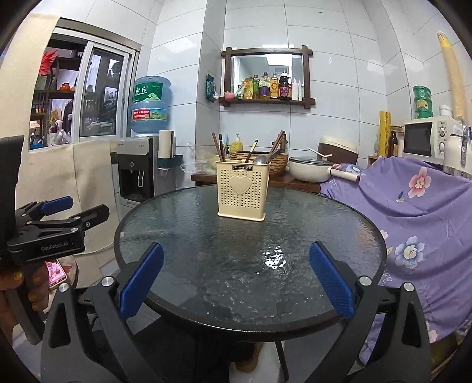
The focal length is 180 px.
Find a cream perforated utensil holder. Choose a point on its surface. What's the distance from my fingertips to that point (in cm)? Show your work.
Where the fingertips would meet: at (237, 239), depth ~ 12.9 cm
Cream perforated utensil holder: at (241, 182), depth ~ 47.4 cm
Forward = object depth - fingertip depth = 47.4 - 12.9 = 34.5 cm
Right of the fingertips ~ 1.5 cm
Down from the fingertips ~ -5.5 cm
Total distance = sqrt(forward**2 + right**2 + down**2) = sqrt(34.5**2 + 1.5**2 + (-5.5)**2) = 35.0 cm
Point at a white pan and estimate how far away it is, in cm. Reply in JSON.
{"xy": [309, 169], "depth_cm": 94.5}
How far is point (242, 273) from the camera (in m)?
0.28
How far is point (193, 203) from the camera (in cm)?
61.6
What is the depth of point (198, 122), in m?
1.17
